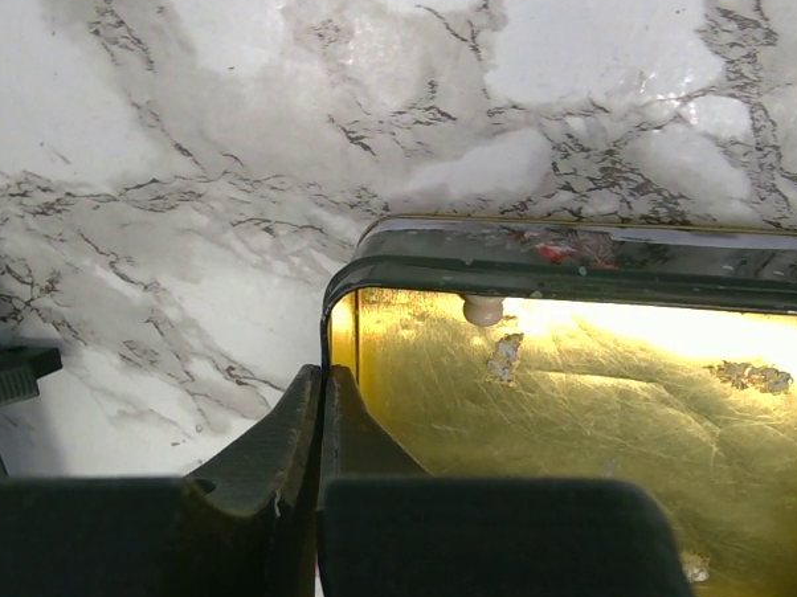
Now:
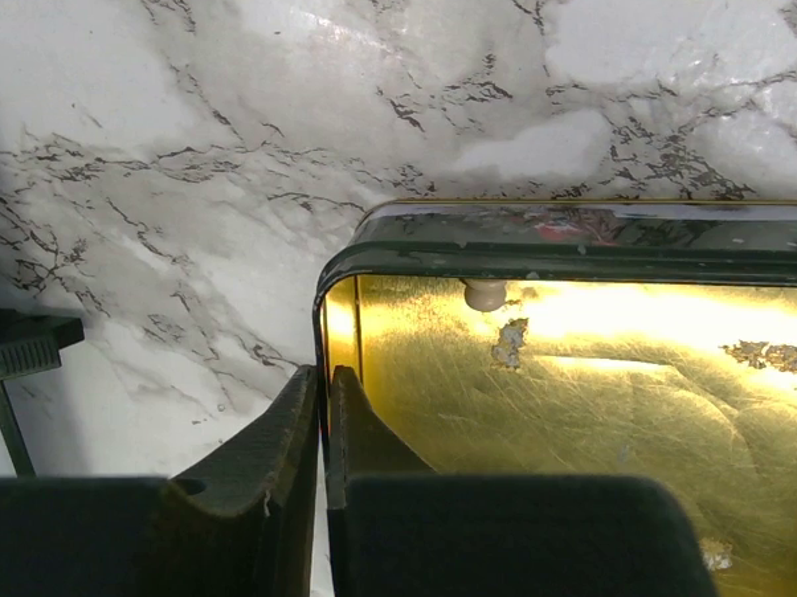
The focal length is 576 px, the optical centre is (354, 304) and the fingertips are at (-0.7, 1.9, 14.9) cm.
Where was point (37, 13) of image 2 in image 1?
[3, 58]
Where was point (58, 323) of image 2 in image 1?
[36, 353]
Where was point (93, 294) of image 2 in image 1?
[69, 323]
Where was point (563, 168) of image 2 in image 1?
[509, 184]
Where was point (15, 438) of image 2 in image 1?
out of view
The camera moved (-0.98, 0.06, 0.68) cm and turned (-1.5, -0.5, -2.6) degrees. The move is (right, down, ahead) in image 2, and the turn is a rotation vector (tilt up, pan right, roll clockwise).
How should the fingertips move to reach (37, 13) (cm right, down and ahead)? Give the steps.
Same point in image 1: (3, 58)
Lens distortion: small
With the camera's turn undone = (3, 58) rotated by (1.5, 0.5, 2.6) degrees = (18, 26)
Parallax in x = 18 - 37 = -19 px
Pixels from centre = 18 - 354 = -336 px
Depth = (focal length * move right - pixels from centre * move ahead) / parallax = (576 * (-0.98) - (-336) * 0.68) / (-19) = (-564.48 - (-228.48)) / (-19) = -336 / (-19) = 17.7 cm
Right of the camera ~ -9.9 cm
Down from the camera ~ -9.1 cm
Offset = (right, down, depth) - fingertips = (-9.9, -9.1, 17.7) - (-0.7, 1.9, 14.9) = (-9.2, -11.0, 2.8) cm
Between the fingers? no
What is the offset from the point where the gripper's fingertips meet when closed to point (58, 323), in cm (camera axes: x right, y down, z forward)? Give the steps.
Same point in image 1: (36, 353)
Lens distortion: small
With the camera's turn undone = (36, 353) rotated by (1.5, 0.5, 2.6) degrees = (41, 323)
Parallax in x = 41 - 58 = -17 px
Pixels from centre = 41 - 354 = -313 px
Depth = (focal length * move right - pixels from centre * move ahead) / parallax = (576 * (-0.98) - (-313) * 0.68) / (-17) = (-564.48 - (-212.84)) / (-17) = -351.64 / (-17) = 20.7 cm
Right of the camera = (x - centre x) * depth / focal length = (58 - 354) * 20.7 / 576 = -10.6 cm
Down from the camera = (y - centre y) * depth / focal length = (323 - 304) * 20.7 / 576 = 0.7 cm
Offset = (right, down, depth) - fingertips = (-10.6, 0.7, 20.7) - (-0.7, 1.9, 14.9) = (-9.9, -1.2, 5.8) cm
Between the fingers? no
